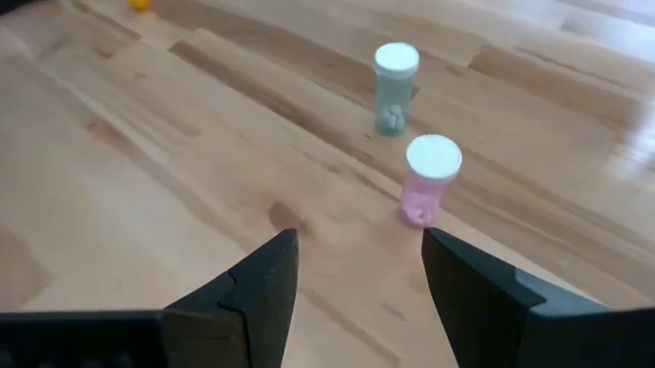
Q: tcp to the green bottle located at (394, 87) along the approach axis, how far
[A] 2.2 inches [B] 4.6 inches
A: B
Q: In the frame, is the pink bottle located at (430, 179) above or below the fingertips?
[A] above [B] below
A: A
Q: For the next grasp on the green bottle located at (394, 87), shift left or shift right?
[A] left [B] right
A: B
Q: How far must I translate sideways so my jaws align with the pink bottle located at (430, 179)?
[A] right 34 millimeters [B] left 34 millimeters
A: A
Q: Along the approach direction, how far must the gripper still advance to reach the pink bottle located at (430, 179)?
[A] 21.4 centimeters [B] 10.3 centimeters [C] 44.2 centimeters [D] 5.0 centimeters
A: D
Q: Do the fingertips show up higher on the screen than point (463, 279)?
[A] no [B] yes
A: B
